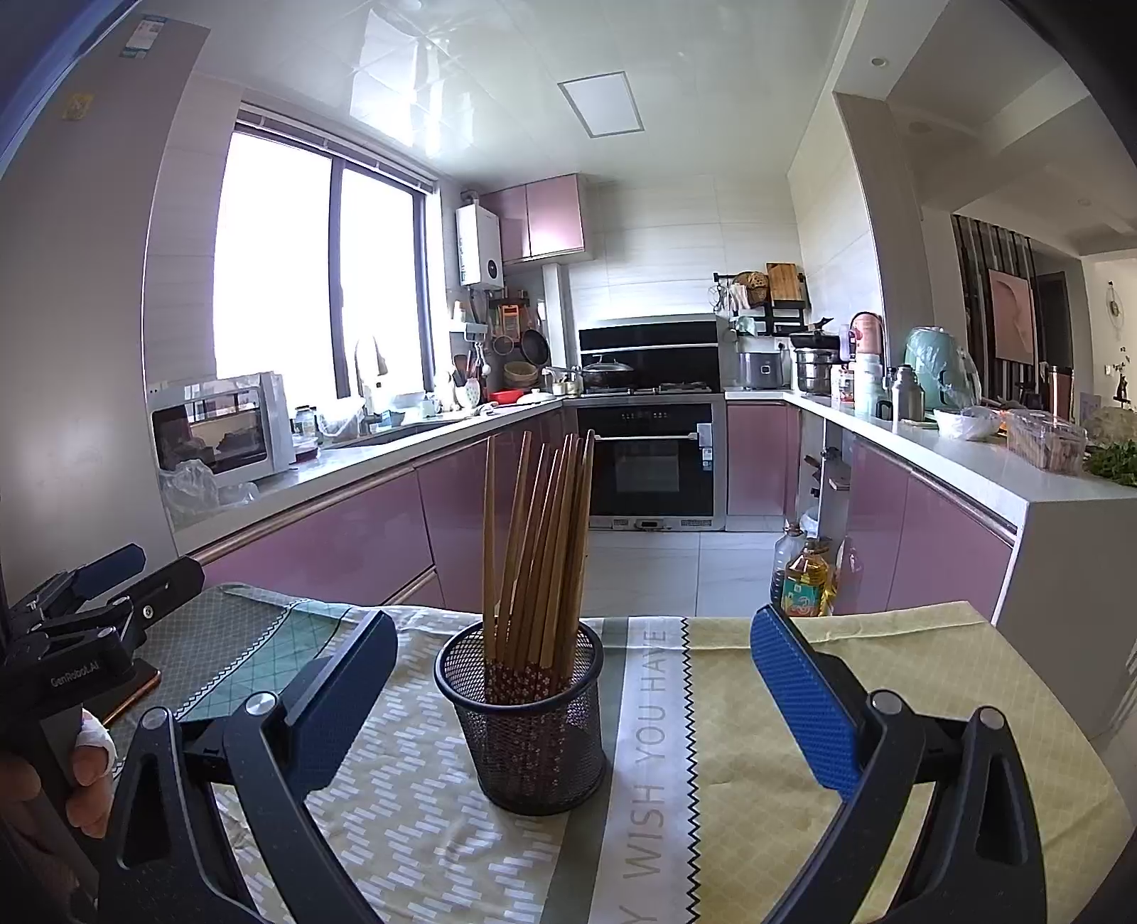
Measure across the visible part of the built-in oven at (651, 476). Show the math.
Actual size: about 76.7 cm
Opposite edges: (650, 395), (652, 529)
Apparent size = sqrt((652 - 650)^2 + (529 - 395)^2) = 134 px
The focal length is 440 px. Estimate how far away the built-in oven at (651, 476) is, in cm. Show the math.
Depth = focal length * actual size / apparent size = 440 * 76.7 / 134 = 251.9 cm
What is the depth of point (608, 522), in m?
2.575
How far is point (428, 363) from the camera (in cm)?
236.8
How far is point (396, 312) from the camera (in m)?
2.069
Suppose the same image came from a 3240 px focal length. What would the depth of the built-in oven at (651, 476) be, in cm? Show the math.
Depth = focal length * actual size / apparent size = 3240 * 76.7 / 134 = 1854.5 cm
